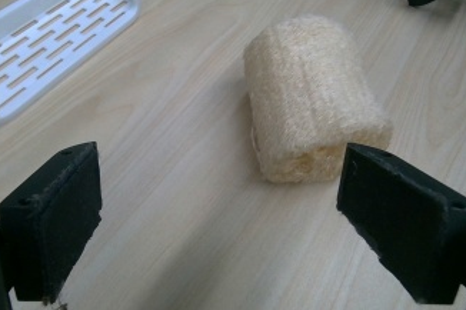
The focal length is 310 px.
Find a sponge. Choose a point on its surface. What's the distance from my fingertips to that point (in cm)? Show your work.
Where the fingertips would meet: at (219, 160), depth ≈ 11.4 cm
Sponge: at (315, 97), depth ≈ 13.7 cm
Ahead = object depth − fingertip depth = 13.7 − 11.4 = 2.3 cm
Right of the fingertips ≈ 4.4 cm
Down from the fingertips ≈ -2.6 cm
Distance = √(ahead² + right² + down²) = √(2.3² + 4.4² + (-2.6)²) = 5.6 cm
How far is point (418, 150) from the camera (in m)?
0.195
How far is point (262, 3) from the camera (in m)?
0.260
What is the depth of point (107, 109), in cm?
19.6
